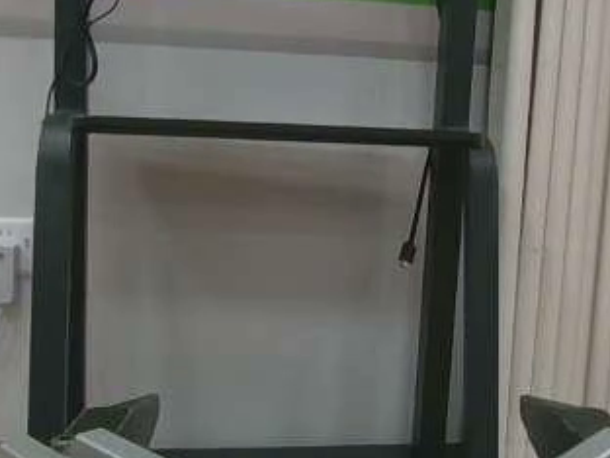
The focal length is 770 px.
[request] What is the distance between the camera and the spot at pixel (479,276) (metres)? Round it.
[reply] 0.94 metres
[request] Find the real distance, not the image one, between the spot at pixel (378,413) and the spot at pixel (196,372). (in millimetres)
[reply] 309 millimetres
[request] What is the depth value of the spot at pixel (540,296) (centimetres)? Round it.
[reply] 111 centimetres
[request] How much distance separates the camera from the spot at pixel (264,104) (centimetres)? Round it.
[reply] 115 centimetres
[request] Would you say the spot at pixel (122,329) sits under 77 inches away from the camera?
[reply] Yes
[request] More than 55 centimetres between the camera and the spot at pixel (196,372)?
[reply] Yes
